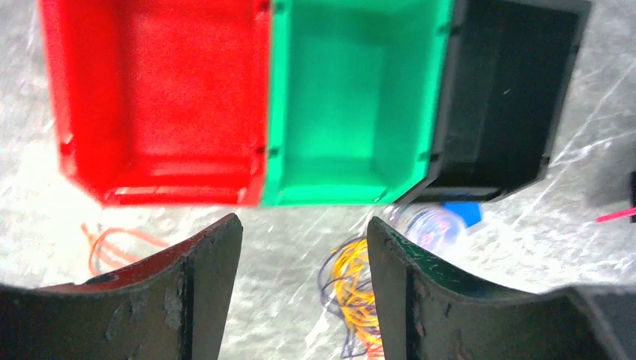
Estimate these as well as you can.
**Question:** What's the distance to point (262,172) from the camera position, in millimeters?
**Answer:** 218 mm.

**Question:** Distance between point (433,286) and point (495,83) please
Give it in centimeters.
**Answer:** 31.6 cm.

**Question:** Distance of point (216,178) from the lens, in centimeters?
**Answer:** 27.2 cm.

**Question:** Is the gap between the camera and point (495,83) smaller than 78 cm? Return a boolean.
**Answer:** True

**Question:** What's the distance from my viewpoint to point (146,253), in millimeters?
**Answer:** 295 mm.

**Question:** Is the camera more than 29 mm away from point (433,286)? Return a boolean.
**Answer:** True

